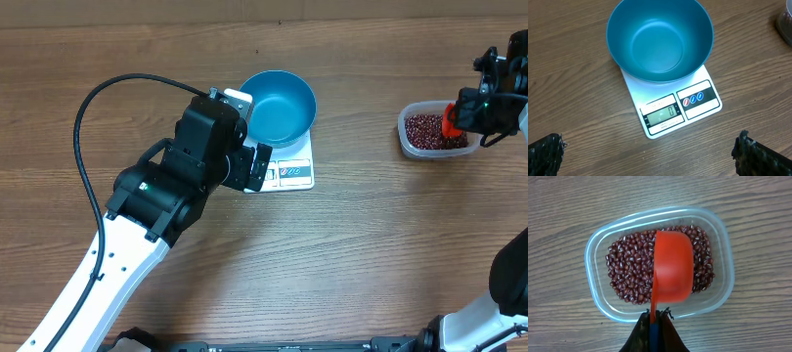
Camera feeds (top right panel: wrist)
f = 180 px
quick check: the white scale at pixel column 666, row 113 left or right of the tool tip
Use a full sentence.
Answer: Relative to the end effector, the white scale at pixel column 666, row 113 falls on the right.
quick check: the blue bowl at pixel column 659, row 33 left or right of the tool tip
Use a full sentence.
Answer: Relative to the end effector, the blue bowl at pixel column 659, row 33 falls on the right.
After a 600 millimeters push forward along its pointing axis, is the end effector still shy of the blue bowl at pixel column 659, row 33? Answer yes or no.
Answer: no
